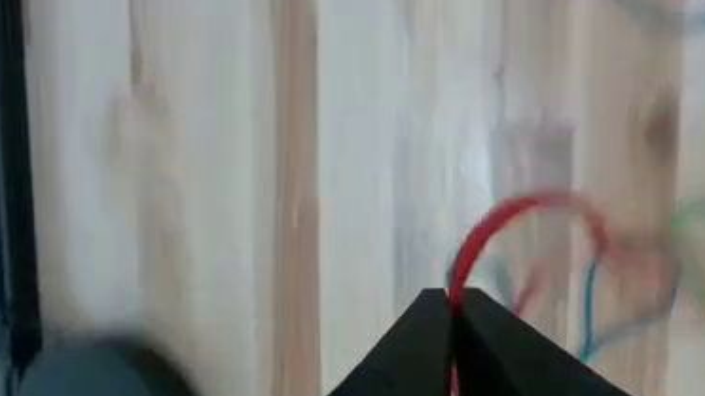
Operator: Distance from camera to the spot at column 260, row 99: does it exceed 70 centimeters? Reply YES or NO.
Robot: NO
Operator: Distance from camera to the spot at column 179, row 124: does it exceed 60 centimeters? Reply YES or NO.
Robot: NO
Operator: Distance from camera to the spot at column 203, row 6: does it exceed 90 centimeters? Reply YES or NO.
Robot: NO
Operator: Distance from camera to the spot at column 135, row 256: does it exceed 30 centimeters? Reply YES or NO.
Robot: YES
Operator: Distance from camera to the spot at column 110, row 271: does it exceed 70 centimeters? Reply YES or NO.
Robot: NO
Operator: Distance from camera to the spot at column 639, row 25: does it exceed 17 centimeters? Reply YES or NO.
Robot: YES
